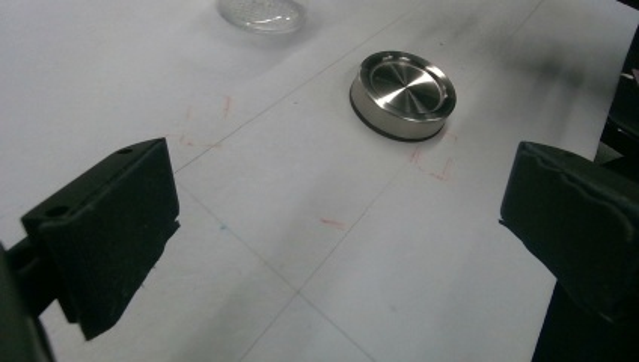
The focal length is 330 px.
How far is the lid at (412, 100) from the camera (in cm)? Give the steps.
Actual size ≈ 6.6 cm
Opposite edges: (358, 74), (447, 118)
Apparent size = √((447 − 358)² + (118 − 74)²) = 99 px
Depth = focal length × actual size / apparent size = 330 × 6.6 / 99 = 22.0 cm
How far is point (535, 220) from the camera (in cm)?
7.4
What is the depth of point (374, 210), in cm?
18.7
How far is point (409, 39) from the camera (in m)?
0.288
